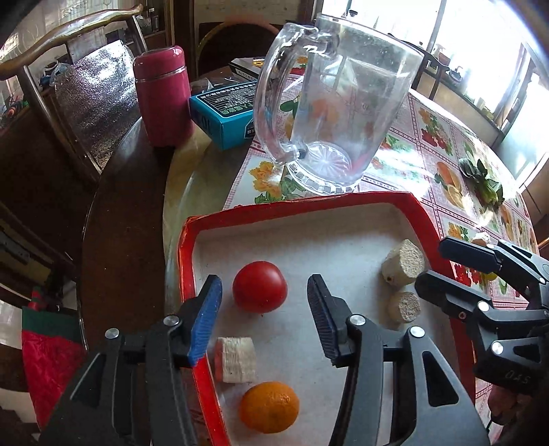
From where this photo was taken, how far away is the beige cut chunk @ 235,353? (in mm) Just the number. 97
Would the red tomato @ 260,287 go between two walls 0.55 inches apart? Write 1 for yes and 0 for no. 0
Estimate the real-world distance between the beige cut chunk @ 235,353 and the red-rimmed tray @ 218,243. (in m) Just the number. 0.075
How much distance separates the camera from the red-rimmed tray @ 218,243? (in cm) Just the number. 14.5
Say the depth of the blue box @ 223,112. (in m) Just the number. 0.192
